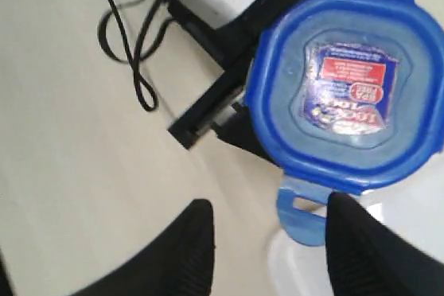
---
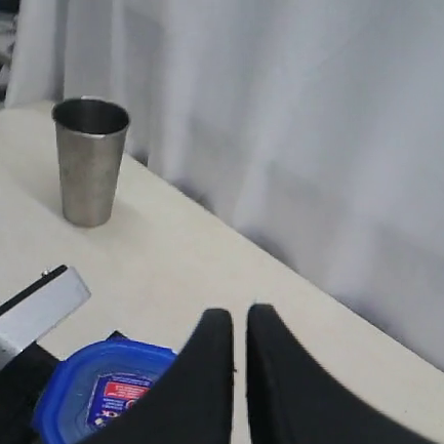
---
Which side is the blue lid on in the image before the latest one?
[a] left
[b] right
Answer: b
